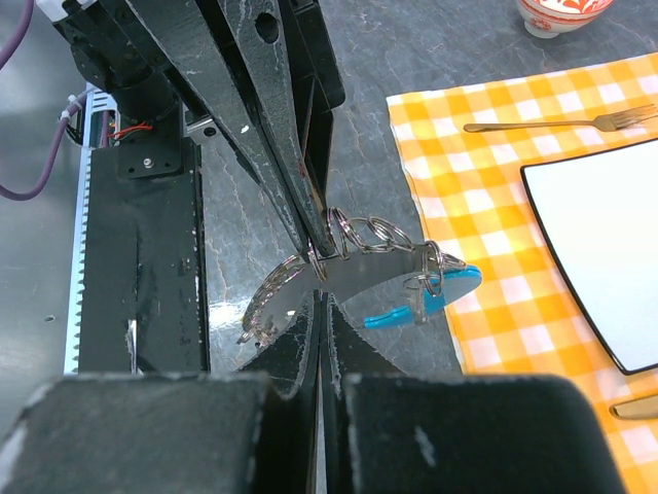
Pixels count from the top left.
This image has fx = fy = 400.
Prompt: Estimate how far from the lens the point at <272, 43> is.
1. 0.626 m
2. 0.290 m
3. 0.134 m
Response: 3

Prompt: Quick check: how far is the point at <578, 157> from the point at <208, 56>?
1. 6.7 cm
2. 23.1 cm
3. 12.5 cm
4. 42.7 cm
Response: 4

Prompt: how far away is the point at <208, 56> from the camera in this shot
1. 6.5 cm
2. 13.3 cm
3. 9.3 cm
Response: 2

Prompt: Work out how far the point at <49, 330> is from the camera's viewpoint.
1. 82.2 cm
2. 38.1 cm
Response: 2

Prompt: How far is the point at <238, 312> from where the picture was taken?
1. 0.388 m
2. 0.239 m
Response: 1

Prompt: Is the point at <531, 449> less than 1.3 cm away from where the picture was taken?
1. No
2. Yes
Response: 1

